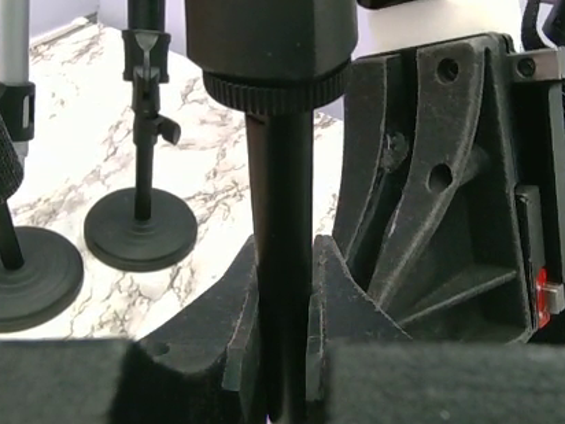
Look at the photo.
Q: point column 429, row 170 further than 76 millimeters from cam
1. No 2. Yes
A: 2
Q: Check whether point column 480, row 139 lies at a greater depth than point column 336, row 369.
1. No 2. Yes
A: 2
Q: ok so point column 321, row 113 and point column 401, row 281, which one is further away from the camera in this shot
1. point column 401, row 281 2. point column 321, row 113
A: 2
